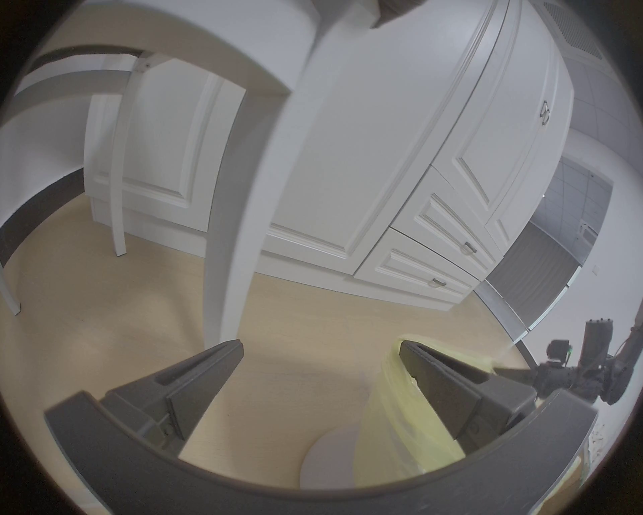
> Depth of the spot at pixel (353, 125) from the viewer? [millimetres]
272 millimetres
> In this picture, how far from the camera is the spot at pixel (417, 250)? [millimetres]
492 millimetres
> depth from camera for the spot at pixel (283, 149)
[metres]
0.066 metres
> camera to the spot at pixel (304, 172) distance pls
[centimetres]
31.5 centimetres
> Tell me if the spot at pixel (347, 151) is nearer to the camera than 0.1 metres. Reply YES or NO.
NO
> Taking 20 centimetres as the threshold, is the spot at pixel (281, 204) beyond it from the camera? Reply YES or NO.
YES
